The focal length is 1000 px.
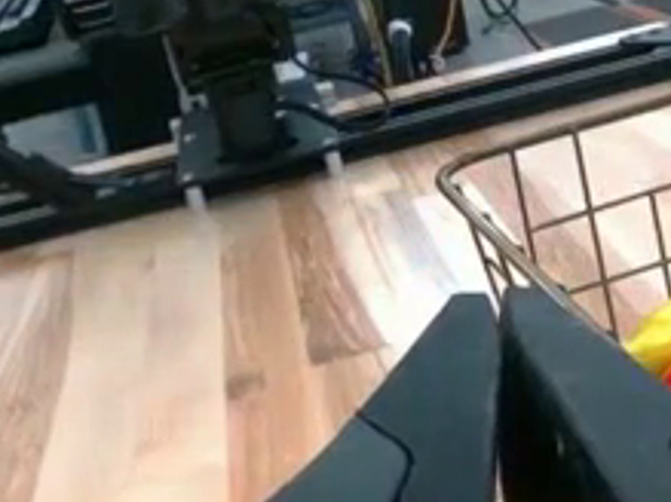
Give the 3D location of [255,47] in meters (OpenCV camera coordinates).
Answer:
(-0.060, -0.158, 0.757)

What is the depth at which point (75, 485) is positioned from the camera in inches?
18.46

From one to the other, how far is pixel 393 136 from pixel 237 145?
0.453 ft

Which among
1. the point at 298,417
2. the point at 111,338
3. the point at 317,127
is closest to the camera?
the point at 298,417

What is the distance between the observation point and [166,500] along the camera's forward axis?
1.419ft

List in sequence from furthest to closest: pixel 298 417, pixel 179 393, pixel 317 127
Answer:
pixel 317 127, pixel 179 393, pixel 298 417

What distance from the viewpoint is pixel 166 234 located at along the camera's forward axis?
0.739 meters

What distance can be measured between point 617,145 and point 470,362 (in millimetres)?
581

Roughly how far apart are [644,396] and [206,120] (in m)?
0.840

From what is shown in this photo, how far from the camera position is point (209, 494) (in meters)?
0.423

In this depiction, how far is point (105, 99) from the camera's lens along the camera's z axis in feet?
4.088

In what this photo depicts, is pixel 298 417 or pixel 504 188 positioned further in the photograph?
pixel 504 188

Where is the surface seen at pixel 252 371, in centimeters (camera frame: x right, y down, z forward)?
(-4.1, 6.0, 51.2)

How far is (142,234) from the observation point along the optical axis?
753 mm

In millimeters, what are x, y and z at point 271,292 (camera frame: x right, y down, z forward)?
(-37, 23, 593)

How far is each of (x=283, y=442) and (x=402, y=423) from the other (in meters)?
0.370

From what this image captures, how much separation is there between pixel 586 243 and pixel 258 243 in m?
0.235

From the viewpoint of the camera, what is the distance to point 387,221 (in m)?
0.647

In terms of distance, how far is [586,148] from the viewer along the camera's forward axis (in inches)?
25.19

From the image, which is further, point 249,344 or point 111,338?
point 111,338

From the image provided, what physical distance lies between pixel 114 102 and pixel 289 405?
849 millimetres

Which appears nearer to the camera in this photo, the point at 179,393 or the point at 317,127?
the point at 179,393

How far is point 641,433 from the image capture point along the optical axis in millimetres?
71
